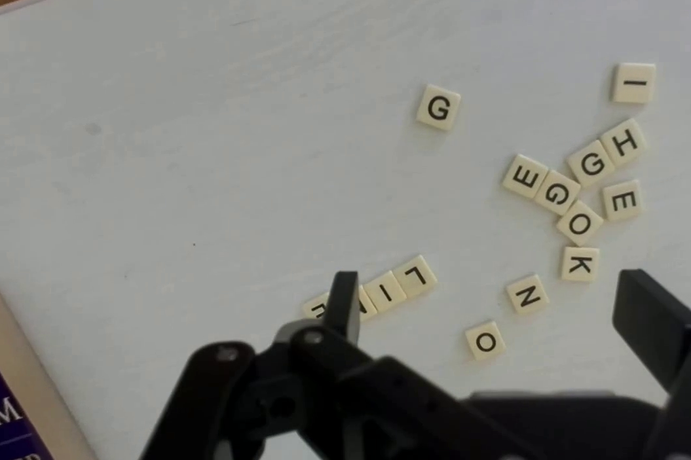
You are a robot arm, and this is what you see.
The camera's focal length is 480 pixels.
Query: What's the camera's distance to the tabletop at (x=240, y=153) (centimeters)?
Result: 25.3 cm.
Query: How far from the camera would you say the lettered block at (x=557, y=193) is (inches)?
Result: 9.7 in.
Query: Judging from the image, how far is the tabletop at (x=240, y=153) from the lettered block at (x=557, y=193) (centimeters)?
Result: 16.7 cm.
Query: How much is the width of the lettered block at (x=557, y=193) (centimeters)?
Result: 1.9 cm.
